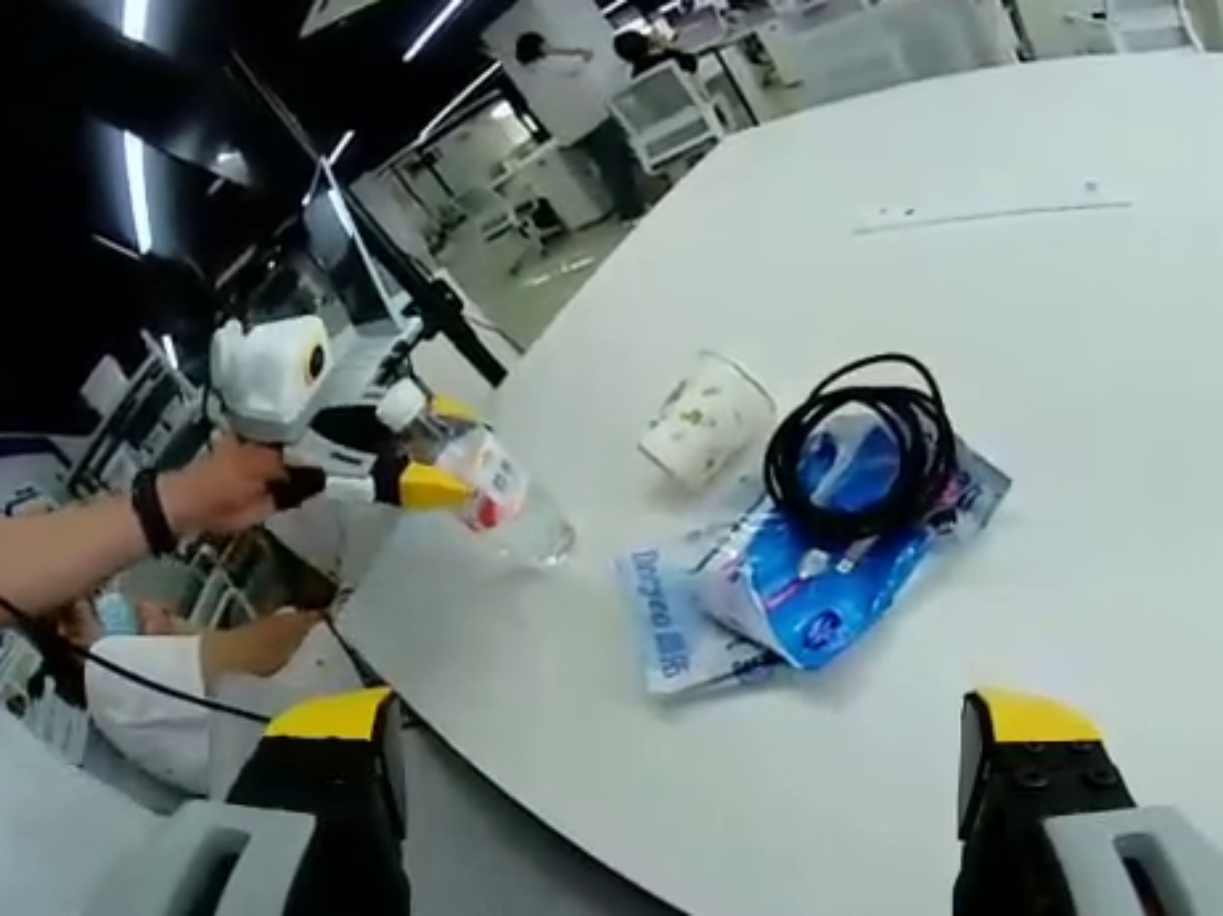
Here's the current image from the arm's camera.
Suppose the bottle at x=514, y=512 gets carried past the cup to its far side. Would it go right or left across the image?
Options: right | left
right
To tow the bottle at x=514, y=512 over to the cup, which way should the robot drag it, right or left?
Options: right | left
right
